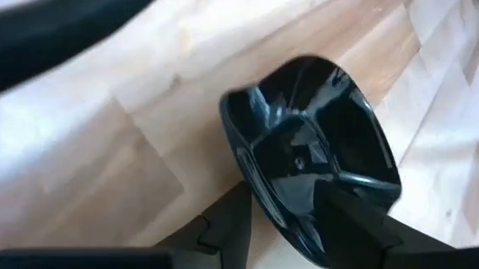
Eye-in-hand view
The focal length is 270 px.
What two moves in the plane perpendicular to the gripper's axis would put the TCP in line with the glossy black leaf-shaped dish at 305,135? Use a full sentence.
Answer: Aligning the claw with the glossy black leaf-shaped dish at 305,135 in the gripper's own frame takes 0.3 inches to the right and 0.9 inches up.
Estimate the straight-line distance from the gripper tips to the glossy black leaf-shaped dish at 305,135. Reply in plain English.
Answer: Straight-line range from the fingertips to the glossy black leaf-shaped dish at 305,135: 1.0 inches.
